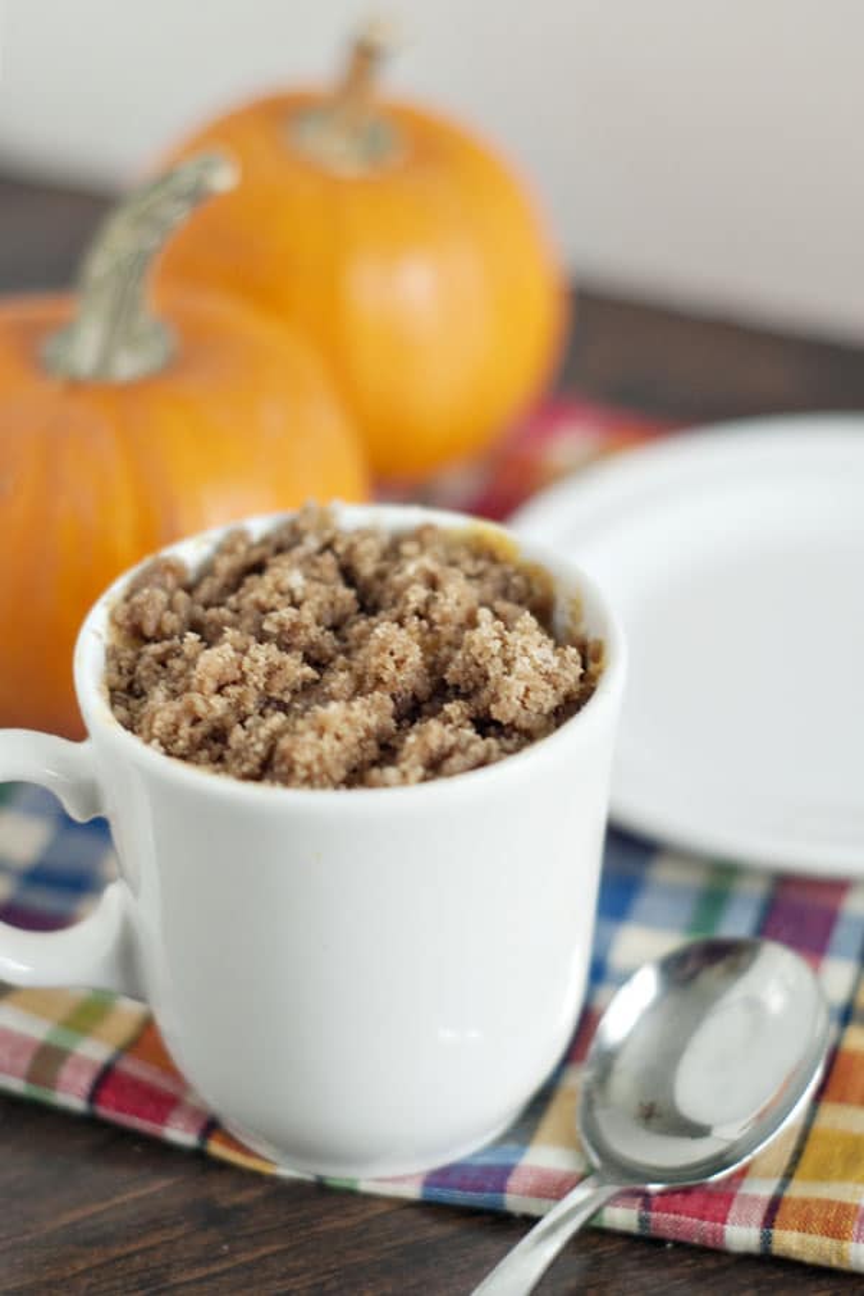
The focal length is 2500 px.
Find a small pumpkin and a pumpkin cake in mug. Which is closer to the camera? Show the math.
Small pumpkin: at (386, 262), depth ≈ 52.2 cm
Pumpkin cake in mug: at (344, 654), depth ≈ 36.9 cm
Comparison: 36.9 < 52.2
Closer to the camera: pumpkin cake in mug
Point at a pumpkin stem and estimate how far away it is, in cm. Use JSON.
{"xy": [126, 277], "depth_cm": 44.9}
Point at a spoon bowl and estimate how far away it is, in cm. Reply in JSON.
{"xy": [700, 1062], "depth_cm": 38.6}
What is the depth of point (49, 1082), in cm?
39.0
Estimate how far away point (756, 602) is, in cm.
50.2
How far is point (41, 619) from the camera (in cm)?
44.2
